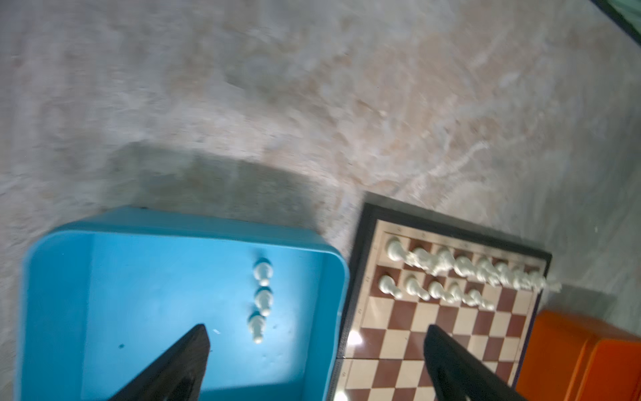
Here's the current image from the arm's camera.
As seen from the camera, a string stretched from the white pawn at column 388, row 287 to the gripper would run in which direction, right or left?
left
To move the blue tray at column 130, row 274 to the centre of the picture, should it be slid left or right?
right
